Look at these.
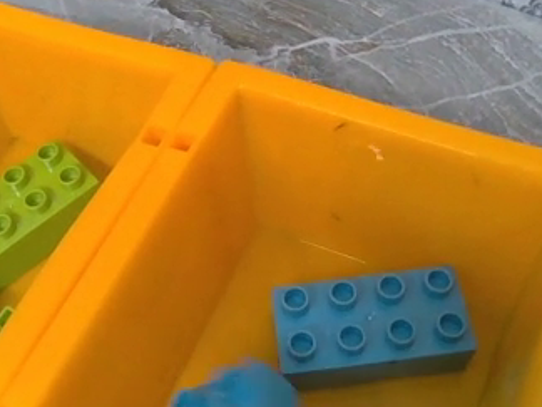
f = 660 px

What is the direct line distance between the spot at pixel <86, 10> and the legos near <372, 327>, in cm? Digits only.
23.4

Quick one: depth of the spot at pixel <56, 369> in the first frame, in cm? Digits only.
15.2

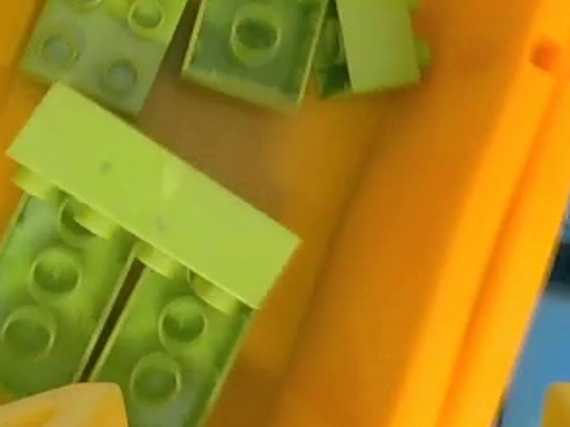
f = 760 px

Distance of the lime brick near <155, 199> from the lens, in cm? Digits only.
17.0

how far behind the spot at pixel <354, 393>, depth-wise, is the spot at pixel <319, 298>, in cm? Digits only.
4.7

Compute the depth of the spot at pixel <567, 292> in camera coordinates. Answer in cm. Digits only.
19.2

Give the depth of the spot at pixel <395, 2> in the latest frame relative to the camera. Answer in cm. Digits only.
19.1

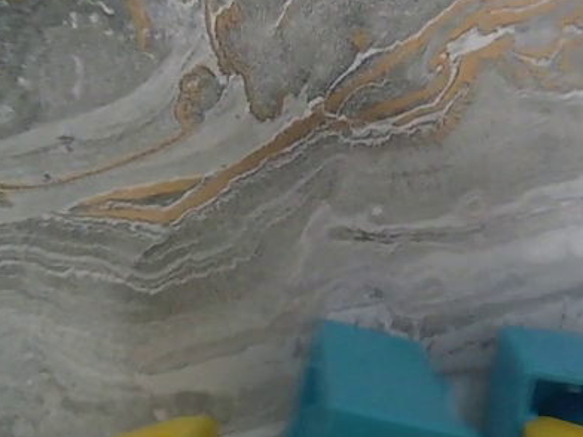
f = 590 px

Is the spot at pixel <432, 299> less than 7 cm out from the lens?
No

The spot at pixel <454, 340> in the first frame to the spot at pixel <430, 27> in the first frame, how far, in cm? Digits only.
17.3

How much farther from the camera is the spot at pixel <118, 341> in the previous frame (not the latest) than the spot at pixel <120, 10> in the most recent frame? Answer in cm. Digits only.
10.7

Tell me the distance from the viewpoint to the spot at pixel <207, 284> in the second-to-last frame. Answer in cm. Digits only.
19.2

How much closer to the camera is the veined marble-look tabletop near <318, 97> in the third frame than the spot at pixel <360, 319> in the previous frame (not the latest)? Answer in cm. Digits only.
8.4

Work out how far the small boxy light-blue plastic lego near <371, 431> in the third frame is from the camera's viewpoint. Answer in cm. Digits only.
7.4

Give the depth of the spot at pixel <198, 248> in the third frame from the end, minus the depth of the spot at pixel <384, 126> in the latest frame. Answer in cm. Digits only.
11.0

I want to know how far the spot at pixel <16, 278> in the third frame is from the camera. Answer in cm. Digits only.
10.3

